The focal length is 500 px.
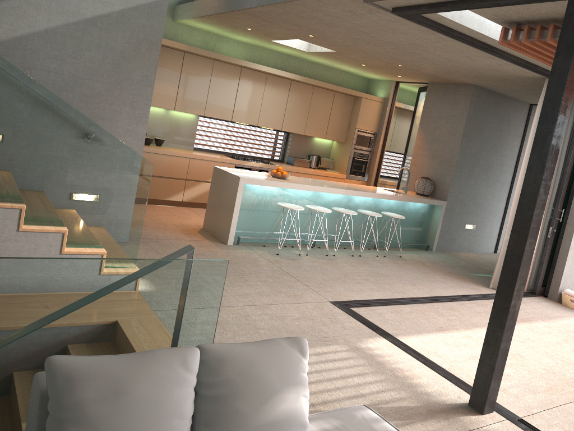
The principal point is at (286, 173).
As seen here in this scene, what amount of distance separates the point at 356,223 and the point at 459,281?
1.73m

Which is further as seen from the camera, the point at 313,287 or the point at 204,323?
the point at 313,287

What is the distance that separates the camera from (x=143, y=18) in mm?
5284

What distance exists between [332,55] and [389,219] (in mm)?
2901

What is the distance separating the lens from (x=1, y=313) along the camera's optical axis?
1.88 m

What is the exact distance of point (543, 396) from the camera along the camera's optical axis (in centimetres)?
389

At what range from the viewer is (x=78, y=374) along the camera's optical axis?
1.43 m

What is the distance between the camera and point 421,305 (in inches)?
219

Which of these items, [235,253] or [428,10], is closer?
[428,10]

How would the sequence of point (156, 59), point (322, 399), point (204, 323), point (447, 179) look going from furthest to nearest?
1. point (447, 179)
2. point (156, 59)
3. point (322, 399)
4. point (204, 323)

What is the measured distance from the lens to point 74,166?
12.9 ft

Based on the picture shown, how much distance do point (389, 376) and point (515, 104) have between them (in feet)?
23.2

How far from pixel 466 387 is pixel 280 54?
6949mm

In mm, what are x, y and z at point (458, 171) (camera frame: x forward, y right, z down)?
(8636, 2995, -42)

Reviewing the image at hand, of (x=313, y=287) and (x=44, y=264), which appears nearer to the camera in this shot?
(x=44, y=264)

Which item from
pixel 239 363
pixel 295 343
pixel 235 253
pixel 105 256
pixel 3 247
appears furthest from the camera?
pixel 235 253

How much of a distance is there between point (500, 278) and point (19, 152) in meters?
3.58

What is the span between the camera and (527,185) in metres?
3.29

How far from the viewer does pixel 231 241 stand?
6.41 meters

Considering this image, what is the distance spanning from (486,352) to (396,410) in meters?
0.76

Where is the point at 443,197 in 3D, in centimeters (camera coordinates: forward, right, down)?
(869, 274, 41)

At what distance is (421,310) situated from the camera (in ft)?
17.7

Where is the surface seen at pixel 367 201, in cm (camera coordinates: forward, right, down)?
(782, 127, 43)
